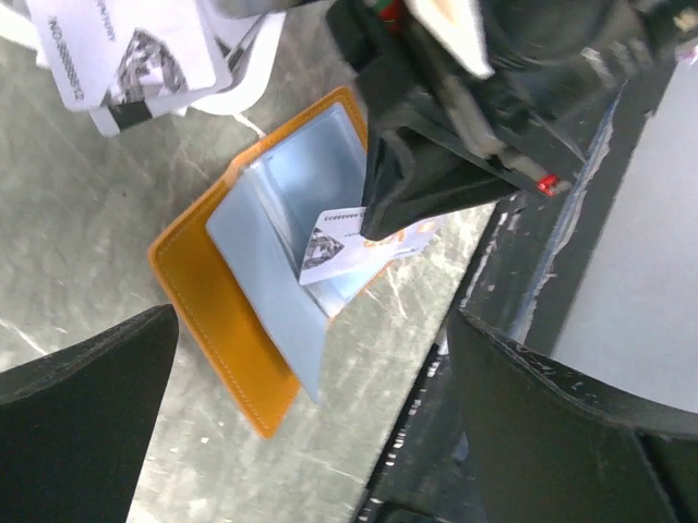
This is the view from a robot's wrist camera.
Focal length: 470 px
Check whether the distance from the camera to the spot at pixel [7, 309] is below 300 millimetres.
1. No
2. Yes
Answer: 2.
Find the distance between the spot at pixel [684, 195] and the camera.
1. 500 millimetres
2. 248 millimetres
Answer: 1.
Measure how far the spot at pixel [420, 267] and the spot at pixel [658, 204] are from each other.
1. 93 millimetres
2. 51 millimetres
3. 170 millimetres
4. 309 millimetres
Answer: 4.
Is the spot at pixel [585, 461] more distant from the camera than 40 millimetres?
1. No
2. Yes
Answer: 2.
the spot at pixel [658, 204] vs the spot at pixel [420, 267], which is further away
1. the spot at pixel [420, 267]
2. the spot at pixel [658, 204]
Answer: 2.
Does the spot at pixel [518, 213] lie farther from the camera than the spot at pixel [101, 173]?
1. No
2. Yes
Answer: 2.
